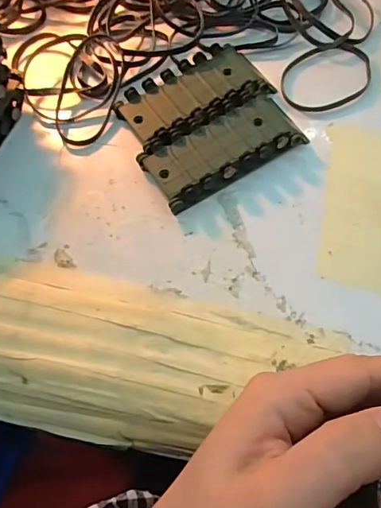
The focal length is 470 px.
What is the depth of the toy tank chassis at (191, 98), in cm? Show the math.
Endpoints: (128, 123), (250, 62)
Physical span: about 8.6 cm
Apparent span = sqrt((250 - 128)^2 + (123 - 62)^2) = 136 px
Distance = focal length * physical span / apparent span = 470 * 8.6 / 136 = 29.7 cm
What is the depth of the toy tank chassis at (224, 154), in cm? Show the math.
Endpoints: (159, 189), (288, 117)
Physical span: about 8.8 cm
Apparent span = sqrt((288 - 159)^2 + (189 - 117)^2) = 148 px
Distance = focal length * physical span / apparent span = 470 * 8.8 / 148 = 27.9 cm
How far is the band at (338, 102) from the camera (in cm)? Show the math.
Endpoints: (280, 77), (371, 77)
Physical span: about 6.1 cm
Apparent span = 371 - 280 = 91 px
Distance = focal length * physical span / apparent span = 470 * 6.1 / 91 = 31.5 cm
